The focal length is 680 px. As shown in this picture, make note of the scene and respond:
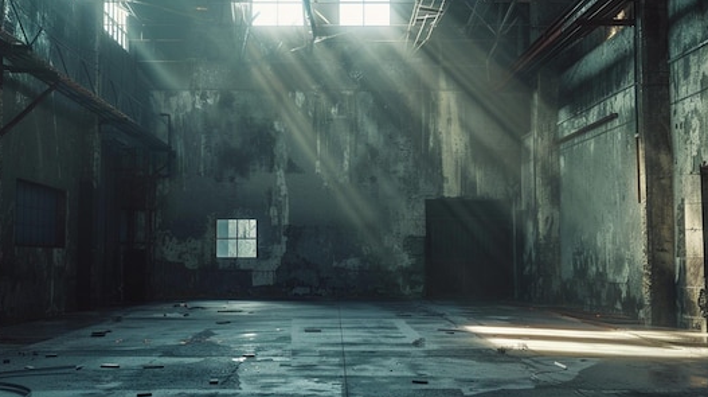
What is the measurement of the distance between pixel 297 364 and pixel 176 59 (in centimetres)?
1413

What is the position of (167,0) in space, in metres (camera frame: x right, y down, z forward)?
(-4.89, -5.17, 17.76)

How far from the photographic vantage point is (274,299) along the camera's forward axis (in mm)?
18998

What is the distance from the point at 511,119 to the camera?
1963 cm

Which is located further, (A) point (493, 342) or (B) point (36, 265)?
(B) point (36, 265)

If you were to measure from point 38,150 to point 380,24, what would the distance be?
33.8 feet

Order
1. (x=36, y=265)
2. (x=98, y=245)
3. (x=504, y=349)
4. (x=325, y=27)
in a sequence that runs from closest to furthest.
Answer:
(x=504, y=349) < (x=36, y=265) < (x=98, y=245) < (x=325, y=27)

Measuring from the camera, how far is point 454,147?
19.7 metres

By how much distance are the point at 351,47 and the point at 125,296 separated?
9303mm

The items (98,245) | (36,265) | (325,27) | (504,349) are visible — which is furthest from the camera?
(325,27)

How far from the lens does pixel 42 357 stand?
312 inches

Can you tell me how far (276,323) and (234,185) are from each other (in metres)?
8.01

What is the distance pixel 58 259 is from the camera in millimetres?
14195

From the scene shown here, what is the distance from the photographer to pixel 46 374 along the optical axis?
6689 mm

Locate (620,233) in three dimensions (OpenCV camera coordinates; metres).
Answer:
(5.21, 0.68, 13.53)

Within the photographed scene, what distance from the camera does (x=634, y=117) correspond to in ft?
41.6

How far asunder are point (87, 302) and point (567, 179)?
1154 centimetres

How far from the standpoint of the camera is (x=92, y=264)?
50.2 feet

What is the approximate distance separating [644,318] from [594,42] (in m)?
6.15

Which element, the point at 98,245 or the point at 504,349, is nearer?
the point at 504,349

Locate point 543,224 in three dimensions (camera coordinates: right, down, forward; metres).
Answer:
(4.87, 0.66, 17.70)

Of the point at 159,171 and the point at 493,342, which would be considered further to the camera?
the point at 159,171

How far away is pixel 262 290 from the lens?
63.1 feet
